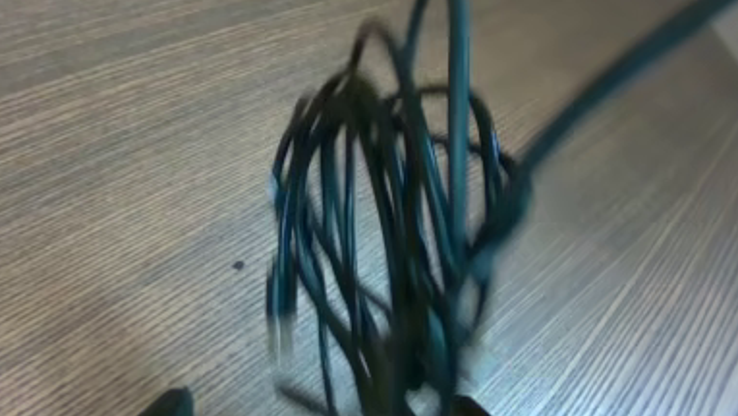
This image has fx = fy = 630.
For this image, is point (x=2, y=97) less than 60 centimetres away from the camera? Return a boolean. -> True
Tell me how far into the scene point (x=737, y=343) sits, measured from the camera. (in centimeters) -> 49.6
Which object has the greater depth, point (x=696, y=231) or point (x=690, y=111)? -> point (x=690, y=111)
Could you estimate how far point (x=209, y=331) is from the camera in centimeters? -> 26.6
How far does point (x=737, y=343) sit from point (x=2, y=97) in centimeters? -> 52.1
